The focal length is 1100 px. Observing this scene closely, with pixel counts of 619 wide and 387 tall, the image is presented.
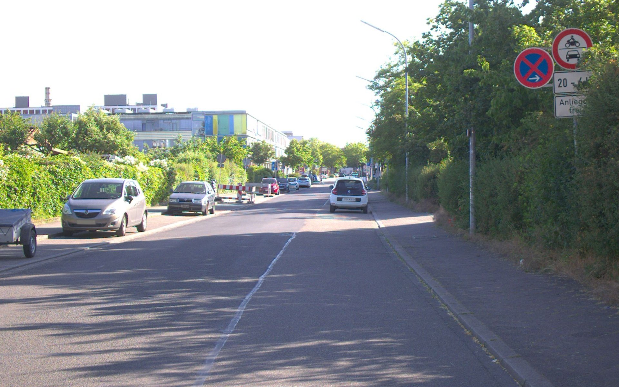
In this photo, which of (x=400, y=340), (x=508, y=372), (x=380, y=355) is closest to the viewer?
(x=508, y=372)

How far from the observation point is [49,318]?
11.9 metres

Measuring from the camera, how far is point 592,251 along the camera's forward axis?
15198mm

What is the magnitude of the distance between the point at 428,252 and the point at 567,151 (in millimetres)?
4449

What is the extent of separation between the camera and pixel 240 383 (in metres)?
8.08

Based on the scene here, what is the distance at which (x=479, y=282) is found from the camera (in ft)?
48.6

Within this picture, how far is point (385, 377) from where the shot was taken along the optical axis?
8.27 metres

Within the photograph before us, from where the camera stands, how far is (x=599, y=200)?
13746 millimetres

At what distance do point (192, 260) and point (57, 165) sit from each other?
1929 centimetres

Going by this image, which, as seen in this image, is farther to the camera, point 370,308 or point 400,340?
point 370,308

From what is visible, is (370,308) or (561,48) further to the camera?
(561,48)

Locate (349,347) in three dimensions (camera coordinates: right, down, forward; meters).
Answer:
(0.37, 1.36, 9.58)

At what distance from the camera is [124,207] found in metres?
30.0

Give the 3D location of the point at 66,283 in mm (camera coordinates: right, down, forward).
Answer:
(-3390, 1317, 15568)

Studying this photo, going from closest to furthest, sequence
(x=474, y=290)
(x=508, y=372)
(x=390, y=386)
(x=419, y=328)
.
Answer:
(x=390, y=386)
(x=508, y=372)
(x=419, y=328)
(x=474, y=290)

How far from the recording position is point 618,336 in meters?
9.81

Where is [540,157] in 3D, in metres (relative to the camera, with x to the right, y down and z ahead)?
(4.17, -0.57, 19.77)

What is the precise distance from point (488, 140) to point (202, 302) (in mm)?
12543

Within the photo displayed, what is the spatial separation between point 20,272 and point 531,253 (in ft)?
26.8

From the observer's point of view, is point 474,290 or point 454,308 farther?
point 474,290

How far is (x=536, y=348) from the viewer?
9354 millimetres

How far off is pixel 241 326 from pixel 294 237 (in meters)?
14.5

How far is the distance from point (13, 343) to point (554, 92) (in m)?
11.5
